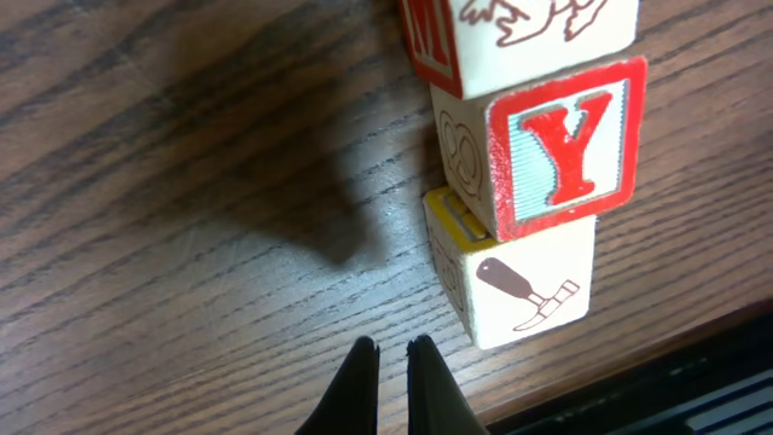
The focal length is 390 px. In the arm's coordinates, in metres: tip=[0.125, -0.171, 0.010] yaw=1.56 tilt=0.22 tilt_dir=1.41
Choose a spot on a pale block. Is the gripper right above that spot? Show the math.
Pale block: at (516, 283)
Going straight down, the gripper lands at: (368, 295)
Error right in the picture: about 0.028 m
Error up in the picture: about 0.022 m
Picture right, in the arm's axes = (cos(yaw), sin(yaw)) = (cos(1.56), sin(1.56)) = (0.011, 1.000)
Picture up, in the arm's axes = (-sin(yaw), cos(yaw)) = (-1.000, 0.011)
Move = error right * picture right + error up * picture up = 0.028 * (0.011, 1.000) + 0.022 * (-1.000, 0.011) = (-0.022, 0.028) m
New position = tip + move = (0.125, -0.171) + (-0.022, 0.028) = (0.103, -0.143) m
Length of the move = sqrt((-0.022)^2 + 0.028^2) = 0.036 m
Lined up (within 0.02 m)? 0.036 >= 0.02, so no
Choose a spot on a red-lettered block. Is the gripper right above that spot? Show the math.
Red-lettered block: at (540, 139)
Going straight down, the gripper lands at: (368, 295)
Error right in the picture: about 0.025 m
Error up in the picture: about 0.054 m
Picture right, in the arm's axes = (cos(yaw), sin(yaw)) = (cos(1.56), sin(1.56)) = (0.011, 1.000)
Picture up, in the arm's axes = (-sin(yaw), cos(yaw)) = (-1.000, 0.011)
Move = error right * picture right + error up * picture up = 0.025 * (0.011, 1.000) + 0.054 * (-1.000, 0.011) = (-0.054, 0.026) m
New position = tip + move = (0.125, -0.171) + (-0.054, 0.026) = (0.071, -0.145) m
Length of the move = sqrt((-0.054)^2 + 0.026^2) = 0.060 m
Lined up (within 0.02 m)? 0.060 >= 0.02, so no
